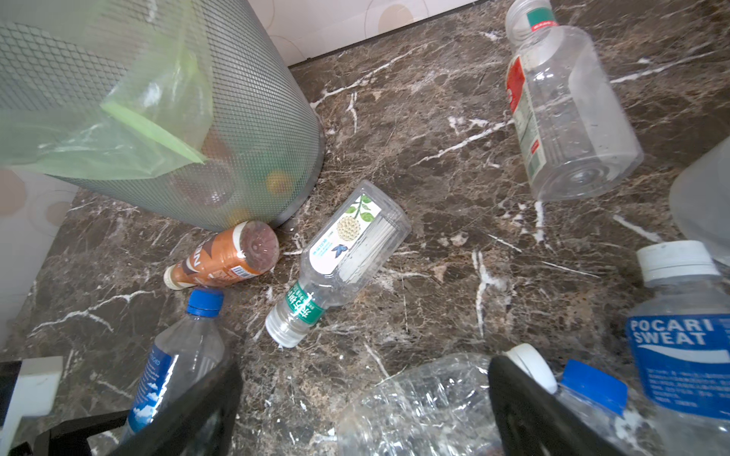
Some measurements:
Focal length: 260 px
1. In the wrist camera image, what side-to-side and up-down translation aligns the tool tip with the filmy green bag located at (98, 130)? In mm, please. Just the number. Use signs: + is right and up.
-164, 66
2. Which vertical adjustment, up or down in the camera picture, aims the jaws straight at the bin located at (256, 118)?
up
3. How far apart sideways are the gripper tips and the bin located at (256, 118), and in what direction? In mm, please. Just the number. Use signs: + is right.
-97
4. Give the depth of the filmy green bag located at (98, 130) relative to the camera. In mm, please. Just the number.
160
